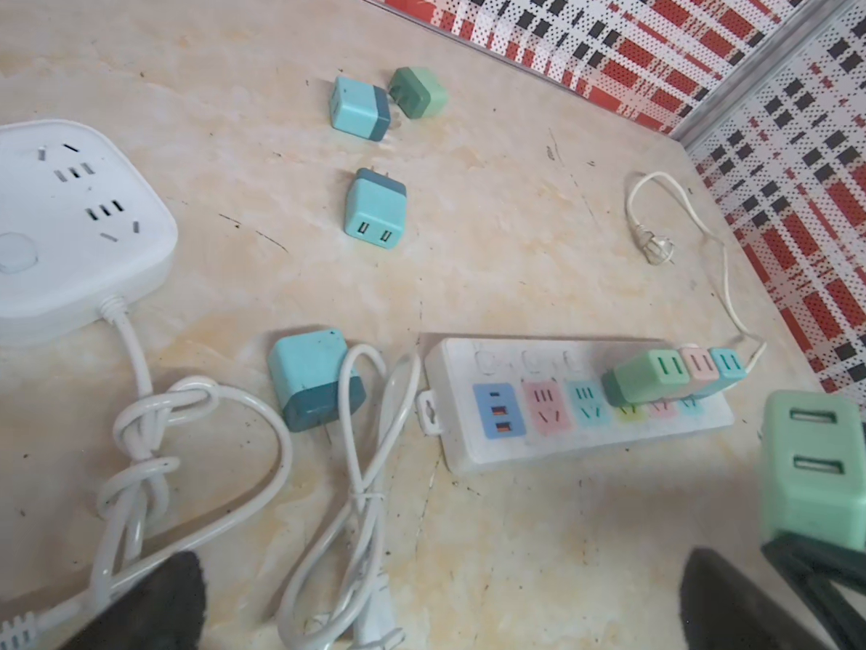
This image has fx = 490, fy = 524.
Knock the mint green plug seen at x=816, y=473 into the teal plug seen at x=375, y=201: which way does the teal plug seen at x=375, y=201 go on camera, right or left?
left
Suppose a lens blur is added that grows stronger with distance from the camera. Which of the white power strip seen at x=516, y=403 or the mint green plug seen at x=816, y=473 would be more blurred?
the white power strip
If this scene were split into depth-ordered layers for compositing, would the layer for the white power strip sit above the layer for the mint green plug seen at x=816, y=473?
no
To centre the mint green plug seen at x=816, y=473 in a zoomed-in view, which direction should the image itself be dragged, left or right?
left
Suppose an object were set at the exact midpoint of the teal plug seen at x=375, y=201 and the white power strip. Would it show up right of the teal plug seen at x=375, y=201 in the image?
yes
